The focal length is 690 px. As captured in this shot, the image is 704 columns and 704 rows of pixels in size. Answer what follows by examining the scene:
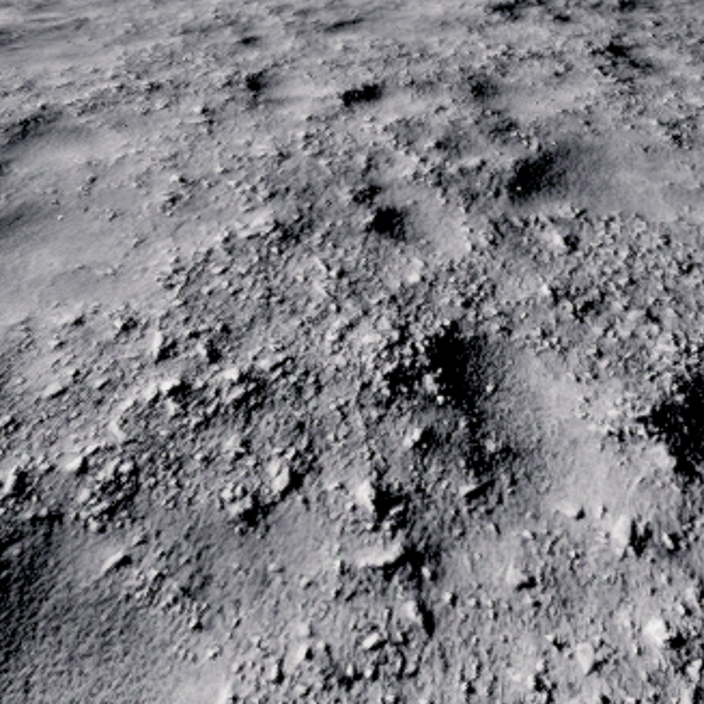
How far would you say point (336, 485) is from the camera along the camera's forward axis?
2.92 meters

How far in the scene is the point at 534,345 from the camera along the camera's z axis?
12.0 feet

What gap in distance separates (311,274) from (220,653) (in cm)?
211

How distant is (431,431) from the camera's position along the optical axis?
3.17 metres

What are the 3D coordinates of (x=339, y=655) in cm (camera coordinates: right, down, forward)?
(-6, 94, 245)

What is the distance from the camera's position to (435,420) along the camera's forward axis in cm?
322

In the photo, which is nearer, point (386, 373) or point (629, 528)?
point (629, 528)

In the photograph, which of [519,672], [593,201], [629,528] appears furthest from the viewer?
[593,201]

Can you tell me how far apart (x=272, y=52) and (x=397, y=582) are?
5.99 meters

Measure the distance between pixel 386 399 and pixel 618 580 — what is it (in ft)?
3.66

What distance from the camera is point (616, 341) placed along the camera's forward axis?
147 inches

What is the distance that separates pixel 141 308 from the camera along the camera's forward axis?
11.9ft

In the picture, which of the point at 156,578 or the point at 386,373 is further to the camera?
the point at 386,373

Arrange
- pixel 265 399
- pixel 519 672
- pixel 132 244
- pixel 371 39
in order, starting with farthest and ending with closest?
pixel 371 39, pixel 132 244, pixel 265 399, pixel 519 672

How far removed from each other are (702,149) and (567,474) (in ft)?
12.4

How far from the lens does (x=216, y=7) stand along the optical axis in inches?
326

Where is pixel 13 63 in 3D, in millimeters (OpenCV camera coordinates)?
(-3470, -2943, 6348)

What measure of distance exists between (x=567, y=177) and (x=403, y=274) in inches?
72.6

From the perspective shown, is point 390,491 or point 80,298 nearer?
point 390,491

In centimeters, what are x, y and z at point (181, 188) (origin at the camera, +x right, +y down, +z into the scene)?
(-120, -116, 462)

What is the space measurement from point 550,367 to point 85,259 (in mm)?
2631

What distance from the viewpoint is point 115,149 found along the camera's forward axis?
5.02 meters

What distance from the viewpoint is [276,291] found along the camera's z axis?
3.82 m
